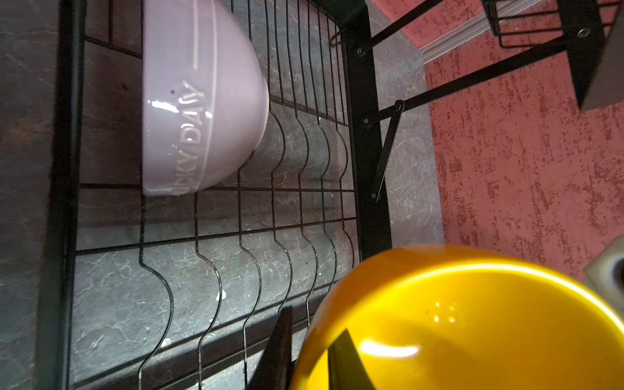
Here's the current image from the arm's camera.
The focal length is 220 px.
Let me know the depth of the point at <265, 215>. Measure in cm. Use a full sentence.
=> The distance between the lens and the point at <265, 215> is 23.6cm.
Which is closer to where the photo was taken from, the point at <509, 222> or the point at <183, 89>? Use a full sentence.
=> Between the point at <509, 222> and the point at <183, 89>, the lens is nearest to the point at <183, 89>.
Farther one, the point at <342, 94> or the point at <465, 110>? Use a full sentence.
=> Between the point at <465, 110> and the point at <342, 94>, the one that lies farther from the camera is the point at <465, 110>.
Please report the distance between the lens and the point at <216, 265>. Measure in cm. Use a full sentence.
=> The picture puts the point at <216, 265> at a depth of 19.9cm.
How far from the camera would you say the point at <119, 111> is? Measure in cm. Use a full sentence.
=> The point at <119, 111> sits 16.5cm from the camera.
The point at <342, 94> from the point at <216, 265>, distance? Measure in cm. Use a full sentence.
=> The point at <342, 94> and the point at <216, 265> sit about 29.4cm from each other.
